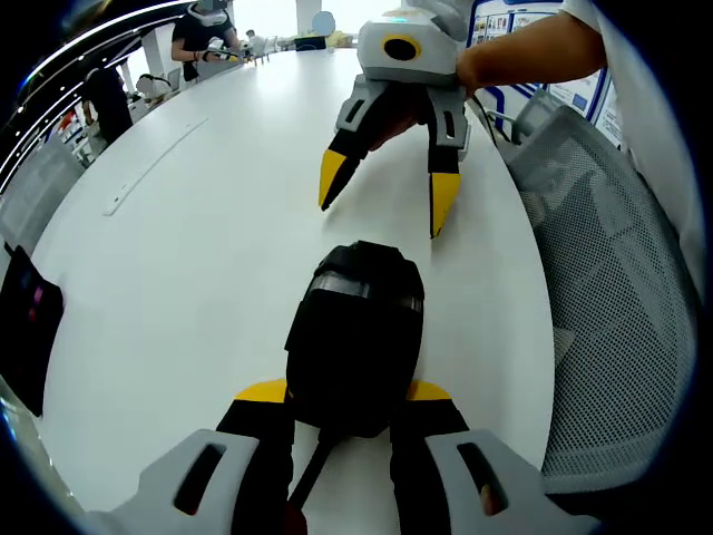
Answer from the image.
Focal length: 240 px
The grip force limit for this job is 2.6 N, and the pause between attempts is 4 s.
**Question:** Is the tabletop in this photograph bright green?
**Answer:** No, the tabletop is white.

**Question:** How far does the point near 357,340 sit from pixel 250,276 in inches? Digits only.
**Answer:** 5.6

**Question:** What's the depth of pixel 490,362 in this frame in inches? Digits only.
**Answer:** 6.1

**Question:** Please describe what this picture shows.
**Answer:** The picture shows a wide-angle view of a gripper around a black object above a white table, with a second, similar gripper on the far side and people in the background.

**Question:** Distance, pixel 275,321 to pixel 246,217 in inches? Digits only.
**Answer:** 4.4

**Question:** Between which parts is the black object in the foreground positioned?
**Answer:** It is between the two yellow-tipped fingers of the near gripper.

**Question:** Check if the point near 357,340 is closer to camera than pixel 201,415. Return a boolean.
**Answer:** true

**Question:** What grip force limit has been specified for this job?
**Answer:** 2.6 N

